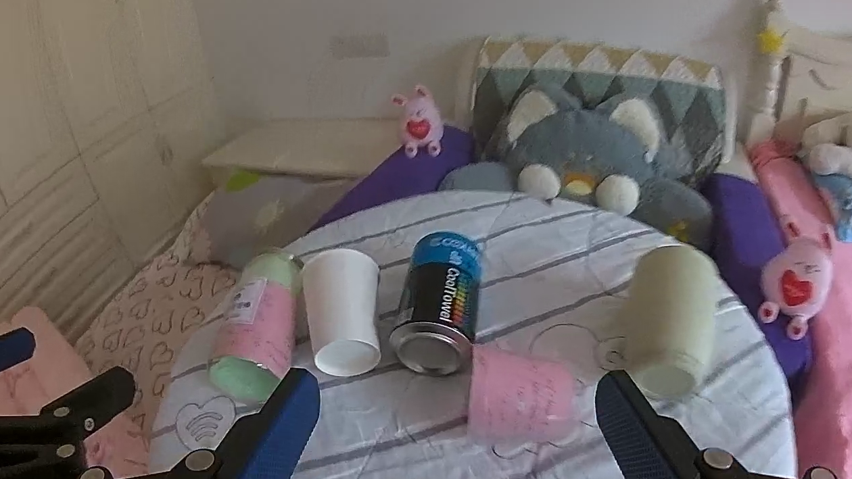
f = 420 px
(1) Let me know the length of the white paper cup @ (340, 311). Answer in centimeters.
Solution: Probably 10.4cm.
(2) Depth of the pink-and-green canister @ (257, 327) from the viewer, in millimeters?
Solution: 290mm, roughly.
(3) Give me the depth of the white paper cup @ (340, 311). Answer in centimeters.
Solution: It's roughly 30.6cm from the lens.
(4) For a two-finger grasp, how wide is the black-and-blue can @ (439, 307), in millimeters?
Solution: The black-and-blue can @ (439, 307): about 58mm.
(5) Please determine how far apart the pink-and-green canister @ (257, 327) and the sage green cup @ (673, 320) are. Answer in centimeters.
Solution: It comes to 30.3cm.
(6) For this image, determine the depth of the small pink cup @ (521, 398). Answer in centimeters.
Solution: It's 23.9cm away.
